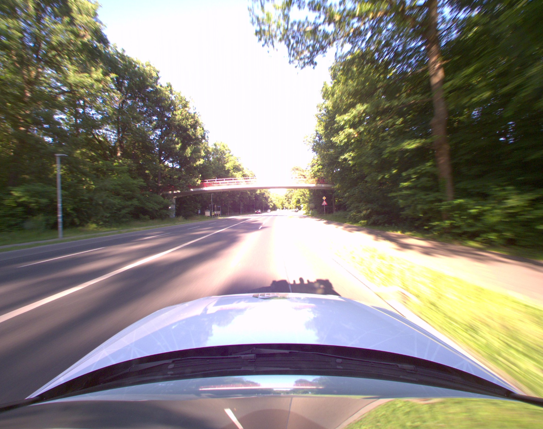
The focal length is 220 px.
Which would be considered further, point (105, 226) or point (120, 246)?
point (105, 226)

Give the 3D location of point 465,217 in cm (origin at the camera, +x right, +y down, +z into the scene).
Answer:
(736, 11, 855)

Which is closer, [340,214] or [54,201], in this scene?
[54,201]

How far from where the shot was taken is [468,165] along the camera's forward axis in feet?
34.7

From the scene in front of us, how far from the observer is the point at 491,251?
23.7 feet

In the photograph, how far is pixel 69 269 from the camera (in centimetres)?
590

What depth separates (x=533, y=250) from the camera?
6.65 metres

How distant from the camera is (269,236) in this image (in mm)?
12846

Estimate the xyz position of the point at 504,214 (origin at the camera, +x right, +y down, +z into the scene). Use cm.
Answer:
(790, 0, 767)

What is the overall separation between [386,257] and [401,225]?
9593 mm

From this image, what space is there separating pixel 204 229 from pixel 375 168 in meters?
13.4

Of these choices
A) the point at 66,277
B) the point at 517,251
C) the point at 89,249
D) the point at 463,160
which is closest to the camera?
the point at 66,277

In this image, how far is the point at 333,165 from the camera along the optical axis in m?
21.9

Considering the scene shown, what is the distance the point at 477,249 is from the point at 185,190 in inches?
1336

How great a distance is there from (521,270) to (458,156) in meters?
7.46

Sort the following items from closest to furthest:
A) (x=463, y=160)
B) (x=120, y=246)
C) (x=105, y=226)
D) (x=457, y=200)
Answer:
(x=457, y=200) < (x=120, y=246) < (x=463, y=160) < (x=105, y=226)

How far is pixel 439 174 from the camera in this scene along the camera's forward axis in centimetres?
968

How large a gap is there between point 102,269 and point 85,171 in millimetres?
16590

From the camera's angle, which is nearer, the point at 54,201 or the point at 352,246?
the point at 352,246

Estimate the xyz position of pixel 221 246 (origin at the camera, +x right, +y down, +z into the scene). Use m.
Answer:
(-2.13, 1.33, 9.31)

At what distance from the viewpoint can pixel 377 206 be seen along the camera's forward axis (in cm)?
1638

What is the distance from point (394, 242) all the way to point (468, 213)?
2.71 m

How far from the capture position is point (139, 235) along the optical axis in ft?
44.8
